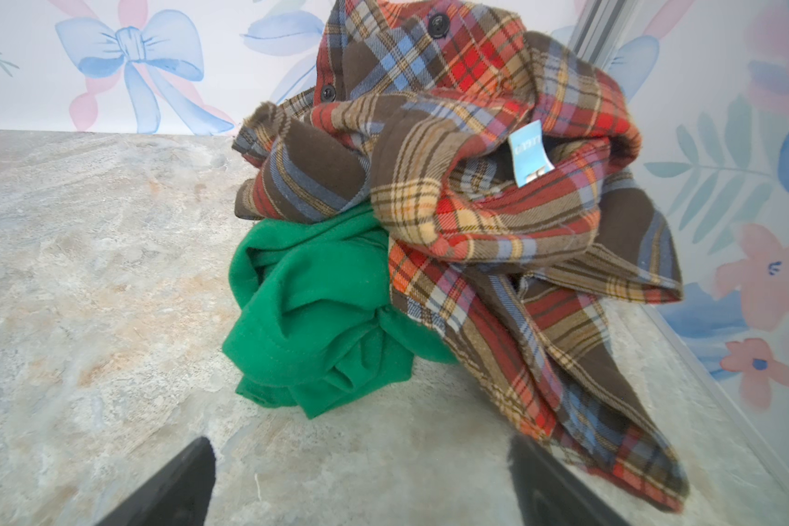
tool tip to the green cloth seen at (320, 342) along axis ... 5.2 centimeters.
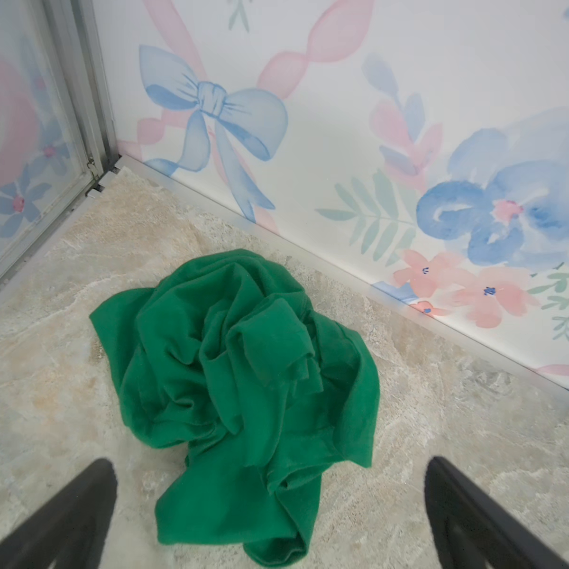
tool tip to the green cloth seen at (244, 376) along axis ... 9.0 centimeters.
